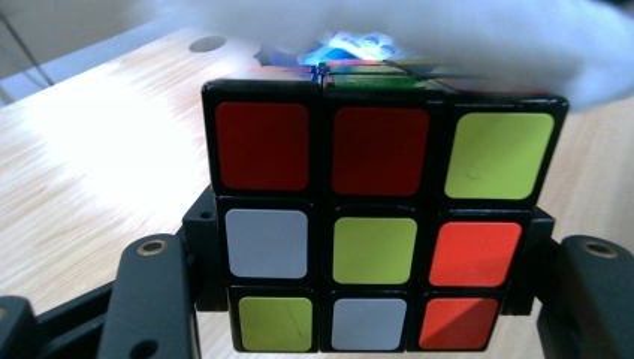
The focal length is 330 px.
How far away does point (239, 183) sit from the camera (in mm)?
65

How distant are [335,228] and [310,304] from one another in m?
0.021

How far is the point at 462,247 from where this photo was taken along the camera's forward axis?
0.069m

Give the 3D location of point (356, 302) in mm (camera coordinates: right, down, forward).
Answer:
(9, 28, 74)

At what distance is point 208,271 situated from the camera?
0.252 ft

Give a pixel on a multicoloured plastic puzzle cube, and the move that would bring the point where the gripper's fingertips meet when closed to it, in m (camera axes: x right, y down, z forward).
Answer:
(374,225), offset (0.002, 0.008, -0.044)

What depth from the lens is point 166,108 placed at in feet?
1.089

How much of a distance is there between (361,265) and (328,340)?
0.075ft

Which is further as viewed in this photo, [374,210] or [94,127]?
[94,127]

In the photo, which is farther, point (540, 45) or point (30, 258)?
point (30, 258)

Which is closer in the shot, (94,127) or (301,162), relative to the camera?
(301,162)

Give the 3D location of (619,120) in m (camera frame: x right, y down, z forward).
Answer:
(0.246, -0.048, 0.262)

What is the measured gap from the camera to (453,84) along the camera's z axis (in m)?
0.062

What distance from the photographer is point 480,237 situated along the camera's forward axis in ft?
0.223

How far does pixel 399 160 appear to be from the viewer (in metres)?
0.062

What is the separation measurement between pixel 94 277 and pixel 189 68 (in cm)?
27.4

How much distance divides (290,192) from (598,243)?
6.6 centimetres

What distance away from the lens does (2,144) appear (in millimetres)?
312
